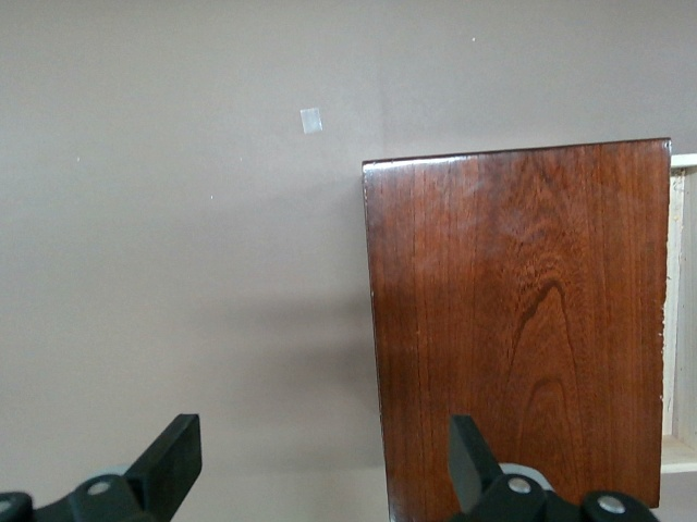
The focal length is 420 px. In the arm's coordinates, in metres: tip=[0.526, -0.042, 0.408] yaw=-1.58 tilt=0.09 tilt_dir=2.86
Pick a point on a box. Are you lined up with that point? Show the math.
Box: at (523, 327)
Going straight down, the gripper lands at: (351, 258)
Error right in the image ≈ 0.155 m
Error up in the image ≈ -0.031 m
Image right, in the arm's axes = (cos(yaw), sin(yaw)) = (cos(-1.58), sin(-1.58)) = (-0.009, -1.000)
Image up, in the arm's axes = (-sin(yaw), cos(yaw)) = (1.000, -0.009)
Move = error right × image right + error up × image up = 0.155 × (-0.009, -1.000) + (-0.031) × (1.000, -0.009) = (-0.032, -0.155) m
New position = tip + move = (0.526, -0.042) + (-0.032, -0.155) = (0.494, -0.197) m
Distance to move = √((-0.032)² + (-0.155)²) = 0.158 m
Lined up (within 0.02 m)? 0.158 ≥ 0.02, so no
